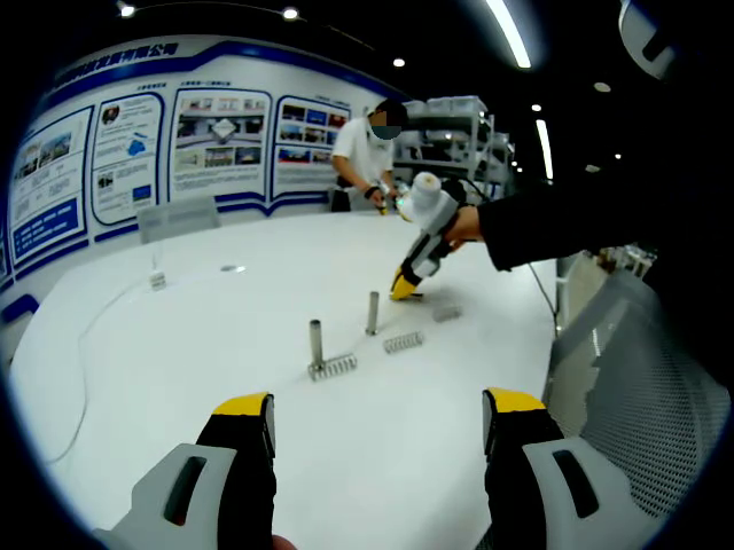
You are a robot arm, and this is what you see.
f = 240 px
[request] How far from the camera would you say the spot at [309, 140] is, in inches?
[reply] 84.4 inches
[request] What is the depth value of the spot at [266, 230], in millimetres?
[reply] 849 millimetres
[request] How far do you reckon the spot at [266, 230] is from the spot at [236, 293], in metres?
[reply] 0.544 metres
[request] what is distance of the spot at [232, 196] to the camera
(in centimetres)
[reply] 181.2 centimetres
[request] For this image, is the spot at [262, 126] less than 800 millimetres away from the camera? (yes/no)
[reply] No
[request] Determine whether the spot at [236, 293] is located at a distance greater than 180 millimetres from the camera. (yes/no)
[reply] Yes
